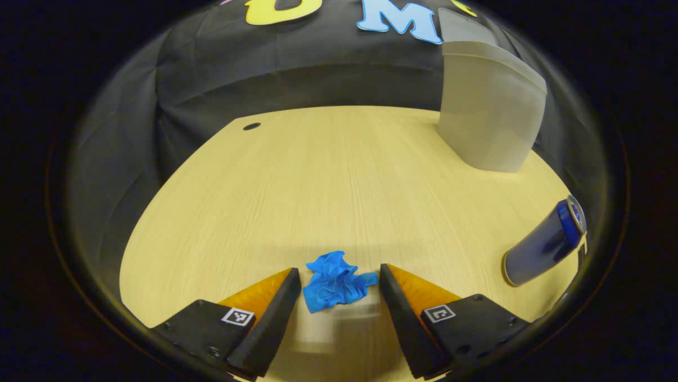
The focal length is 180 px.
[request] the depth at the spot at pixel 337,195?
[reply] Roughly 23.6 cm.
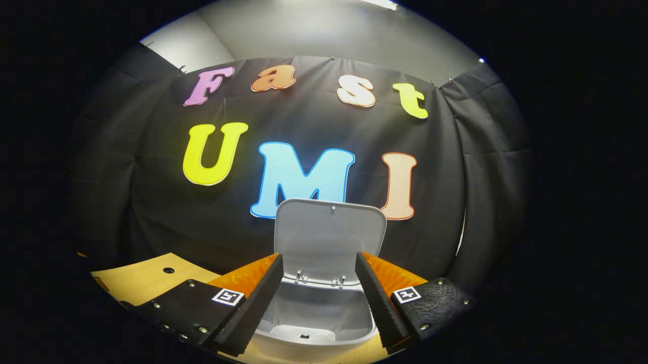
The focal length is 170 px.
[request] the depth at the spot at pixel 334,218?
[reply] Roughly 26.4 cm.
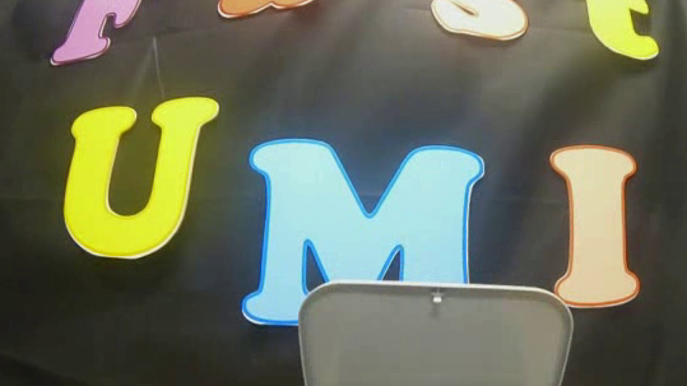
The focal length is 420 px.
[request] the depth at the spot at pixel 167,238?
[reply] Roughly 59.2 cm.
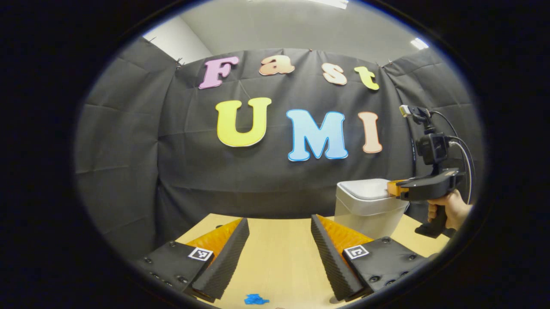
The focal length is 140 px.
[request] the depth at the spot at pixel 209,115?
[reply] Roughly 81.3 cm.
